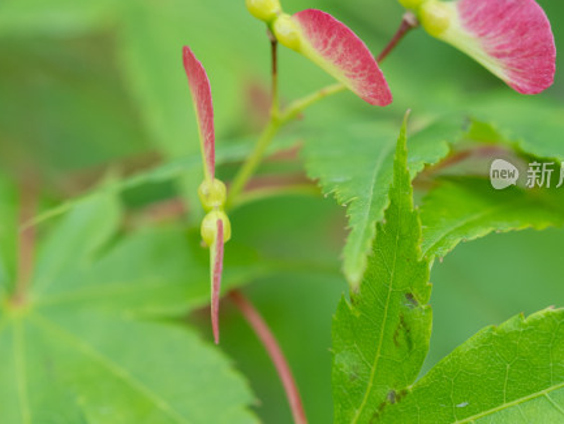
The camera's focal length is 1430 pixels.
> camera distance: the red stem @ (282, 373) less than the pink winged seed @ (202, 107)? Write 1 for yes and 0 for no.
0
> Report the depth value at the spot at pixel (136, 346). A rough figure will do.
It's roughly 16 cm from the lens.
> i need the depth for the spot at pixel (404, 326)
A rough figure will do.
I'd say 14 cm.
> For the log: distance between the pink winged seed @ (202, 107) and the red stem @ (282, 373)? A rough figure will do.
My estimate is 4 cm.
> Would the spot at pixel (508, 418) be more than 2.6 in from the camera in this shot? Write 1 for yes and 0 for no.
1
